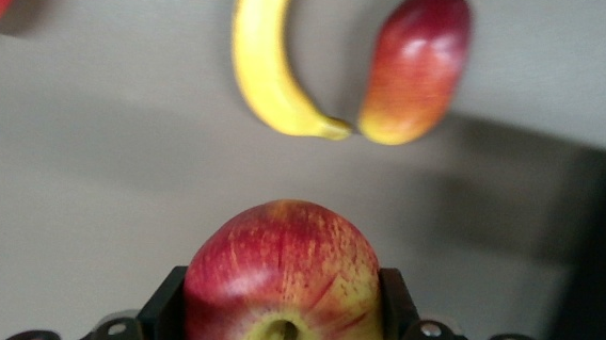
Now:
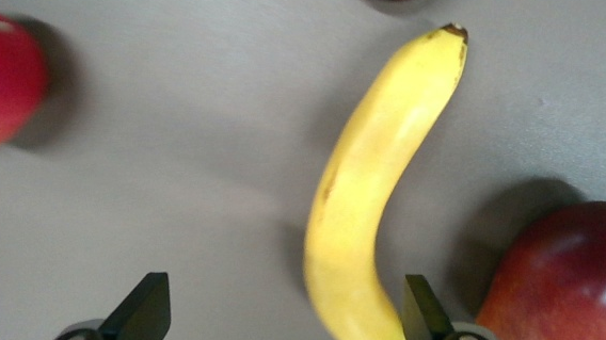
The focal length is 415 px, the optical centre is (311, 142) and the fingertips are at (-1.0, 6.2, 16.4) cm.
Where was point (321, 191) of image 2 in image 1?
[234, 8]
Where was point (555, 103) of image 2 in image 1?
out of view
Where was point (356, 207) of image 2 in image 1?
[262, 15]
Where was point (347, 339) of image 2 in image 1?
[276, 121]
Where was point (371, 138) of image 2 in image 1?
out of view
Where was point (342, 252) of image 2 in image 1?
[257, 50]
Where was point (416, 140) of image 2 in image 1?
out of view
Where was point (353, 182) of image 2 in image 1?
out of view
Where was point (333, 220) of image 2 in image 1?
[246, 26]
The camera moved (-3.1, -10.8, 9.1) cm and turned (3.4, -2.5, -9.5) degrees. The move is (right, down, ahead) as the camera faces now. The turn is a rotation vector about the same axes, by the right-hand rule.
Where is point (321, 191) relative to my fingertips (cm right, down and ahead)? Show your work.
Match in image 1: (234, 8)
Lens distortion: small
Without the rotation = (234, 8) rotated by (-3.4, 2.5, 9.5) degrees = (274, 26)
Shift in y = 26 - 191 = -165 px
Pixels from centre = 26 - 142 = -116 px
Depth = (focal length * move down - pixels from centre * move ahead) / shift = (415 * (-10.8) - (-116) * 9.1) / (-165) = (-4482 - (-1055.6)) / (-165) = -3426.4 / (-165) = 20.8 cm
Right of the camera = (x - centre x) * depth / focal length = (321 - 311) * 20.8 / 415 = 0.5 cm
Down from the camera = (y - centre y) * depth / focal length = (191 - 142) * 20.8 / 415 = 2.5 cm
From the fingertips = (right, down, depth) - fingertips = (0.5, 2.5, 20.8) - (-1.0, 6.2, 16.4) = (1.5, -3.7, 4.4) cm
Between the fingers? no
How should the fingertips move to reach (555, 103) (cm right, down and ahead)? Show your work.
Match in image 1: out of view, so can't triangulate
Depth by eye ≈ 22.5 cm
Right of the camera = (x - centre x) * depth / focal length = (555 - 311) * 22.5 / 415 = 13.2 cm
Down from the camera = (y - centre y) * depth / focal length = (103 - 142) * 22.5 / 415 = -2.1 cm
From the fingertips = (right, down, depth) - fingertips = (13.2, -2.1, 22.5) - (-1.0, 6.2, 16.4) = (14.2, -8.3, 6.1) cm
Between the fingers? no
